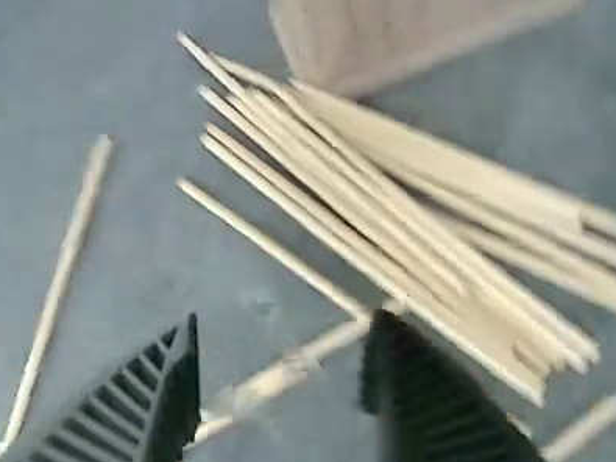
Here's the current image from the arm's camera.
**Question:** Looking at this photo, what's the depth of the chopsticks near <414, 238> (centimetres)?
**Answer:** ~31.9 cm

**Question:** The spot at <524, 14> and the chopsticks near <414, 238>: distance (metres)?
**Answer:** ~0.116 m

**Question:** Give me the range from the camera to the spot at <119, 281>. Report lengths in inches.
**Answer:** ~13.5 in

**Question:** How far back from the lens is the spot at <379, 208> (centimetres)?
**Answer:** ~32.4 cm

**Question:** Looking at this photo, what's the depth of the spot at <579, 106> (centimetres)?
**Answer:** ~32.8 cm

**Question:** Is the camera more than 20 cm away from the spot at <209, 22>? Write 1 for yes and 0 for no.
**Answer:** 1

